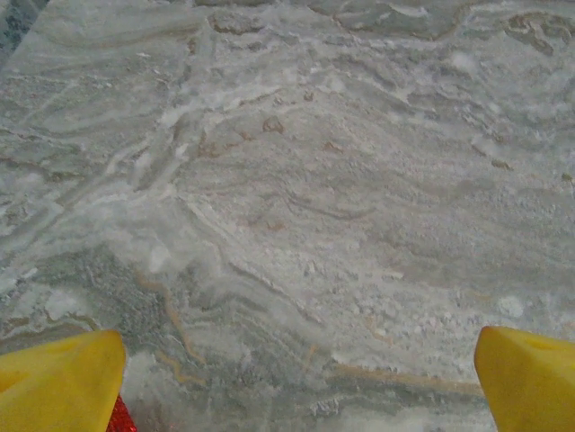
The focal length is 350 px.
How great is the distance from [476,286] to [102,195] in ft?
0.71

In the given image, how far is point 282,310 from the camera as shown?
6.77 inches

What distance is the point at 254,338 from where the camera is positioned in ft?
0.55

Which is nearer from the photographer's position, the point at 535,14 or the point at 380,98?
the point at 380,98

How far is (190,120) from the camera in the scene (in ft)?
0.80

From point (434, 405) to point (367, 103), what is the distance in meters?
0.18

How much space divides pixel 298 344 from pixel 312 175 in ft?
0.31

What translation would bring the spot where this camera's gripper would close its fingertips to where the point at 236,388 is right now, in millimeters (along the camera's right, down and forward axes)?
(-26, 42, 64)

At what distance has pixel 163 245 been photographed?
196 millimetres

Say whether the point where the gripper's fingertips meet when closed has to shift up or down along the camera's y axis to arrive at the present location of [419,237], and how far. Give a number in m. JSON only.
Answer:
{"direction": "up", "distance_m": 0.024}

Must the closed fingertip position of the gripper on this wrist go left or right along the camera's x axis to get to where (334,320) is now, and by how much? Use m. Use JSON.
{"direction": "right", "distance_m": 0.019}

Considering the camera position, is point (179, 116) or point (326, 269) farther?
point (179, 116)

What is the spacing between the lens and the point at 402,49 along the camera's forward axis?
25.8 centimetres

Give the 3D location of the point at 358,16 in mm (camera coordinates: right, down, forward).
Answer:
(54, -161, 282)

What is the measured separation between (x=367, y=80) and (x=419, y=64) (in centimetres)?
4.0

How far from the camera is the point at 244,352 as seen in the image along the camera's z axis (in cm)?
16.4

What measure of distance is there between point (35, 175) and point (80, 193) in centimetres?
4.1

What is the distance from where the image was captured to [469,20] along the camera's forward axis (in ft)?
0.88

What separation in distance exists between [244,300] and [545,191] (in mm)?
172

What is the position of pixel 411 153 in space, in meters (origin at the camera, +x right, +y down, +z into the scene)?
(0.071, -0.038, 0.211)

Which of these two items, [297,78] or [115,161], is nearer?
[115,161]

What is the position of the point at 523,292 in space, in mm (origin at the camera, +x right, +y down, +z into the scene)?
(109, 36, 165)

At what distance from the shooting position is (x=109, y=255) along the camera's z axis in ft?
0.65

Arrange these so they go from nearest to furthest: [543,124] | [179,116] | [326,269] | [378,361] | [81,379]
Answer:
[81,379], [378,361], [326,269], [543,124], [179,116]

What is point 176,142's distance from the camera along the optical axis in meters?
0.23

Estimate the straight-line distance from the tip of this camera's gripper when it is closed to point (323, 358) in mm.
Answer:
74

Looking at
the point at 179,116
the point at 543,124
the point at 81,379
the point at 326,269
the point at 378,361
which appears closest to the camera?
the point at 81,379
